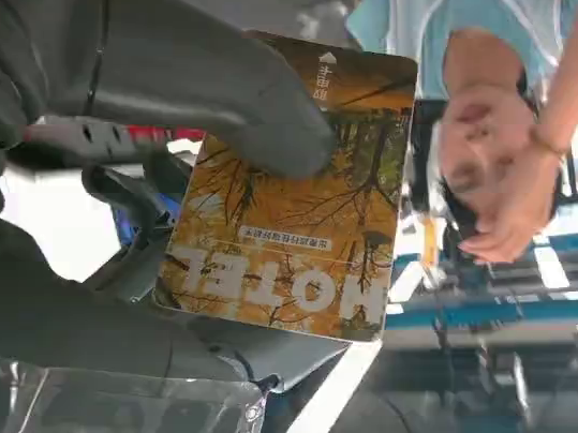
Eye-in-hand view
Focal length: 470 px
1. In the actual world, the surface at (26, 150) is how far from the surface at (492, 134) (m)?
Around 1.182 m.
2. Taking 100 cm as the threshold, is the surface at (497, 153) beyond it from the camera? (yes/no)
no
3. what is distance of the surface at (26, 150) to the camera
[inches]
That's 50.2 in.
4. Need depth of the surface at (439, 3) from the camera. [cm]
64.6 cm or so.
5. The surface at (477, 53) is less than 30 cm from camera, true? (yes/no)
no
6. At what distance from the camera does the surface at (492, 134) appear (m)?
0.586 m or so.
